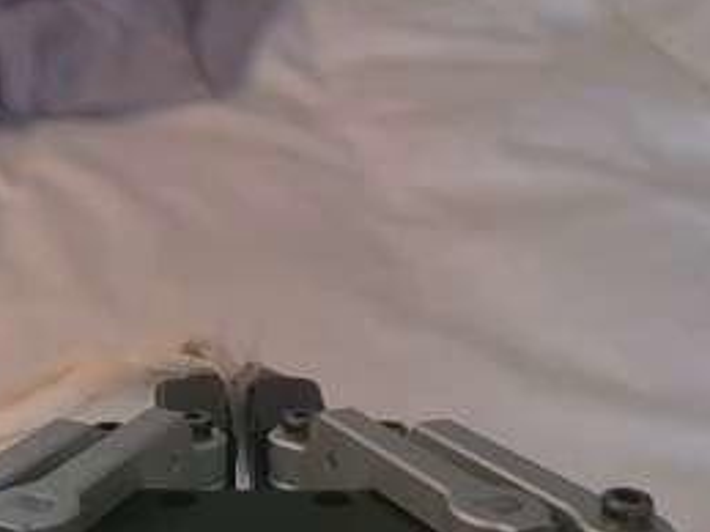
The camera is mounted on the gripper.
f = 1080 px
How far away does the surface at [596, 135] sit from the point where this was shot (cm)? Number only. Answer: 79.7
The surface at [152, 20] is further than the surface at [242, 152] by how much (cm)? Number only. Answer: 14.3
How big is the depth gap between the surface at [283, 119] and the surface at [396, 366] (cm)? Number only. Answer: 28.4
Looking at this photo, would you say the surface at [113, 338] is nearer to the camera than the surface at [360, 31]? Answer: Yes
